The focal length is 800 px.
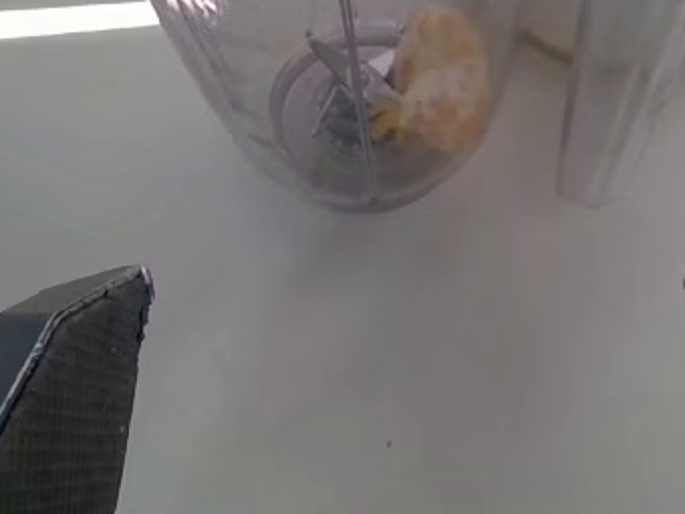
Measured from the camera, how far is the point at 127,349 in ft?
0.30

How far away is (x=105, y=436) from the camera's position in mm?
82

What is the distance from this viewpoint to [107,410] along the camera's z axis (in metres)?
0.08

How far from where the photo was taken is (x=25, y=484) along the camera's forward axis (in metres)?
0.07

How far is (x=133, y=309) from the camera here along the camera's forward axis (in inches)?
3.78

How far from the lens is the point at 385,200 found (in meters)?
0.30
